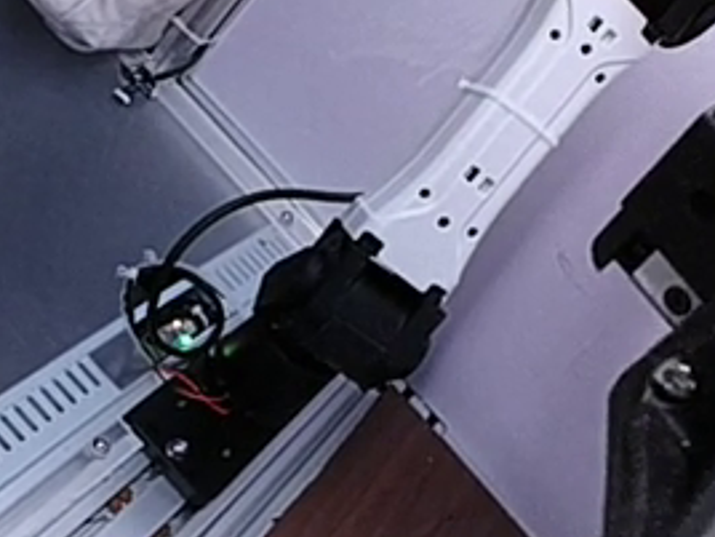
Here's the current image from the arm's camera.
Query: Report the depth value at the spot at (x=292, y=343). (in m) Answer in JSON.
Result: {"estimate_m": 0.517}
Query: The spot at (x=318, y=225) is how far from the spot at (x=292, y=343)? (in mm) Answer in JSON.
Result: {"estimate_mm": 242}
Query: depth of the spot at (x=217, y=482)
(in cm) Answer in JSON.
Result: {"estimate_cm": 50.9}
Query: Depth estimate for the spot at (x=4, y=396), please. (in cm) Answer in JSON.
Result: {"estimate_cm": 45.1}
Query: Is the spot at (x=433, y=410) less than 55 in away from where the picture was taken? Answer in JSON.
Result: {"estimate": true}
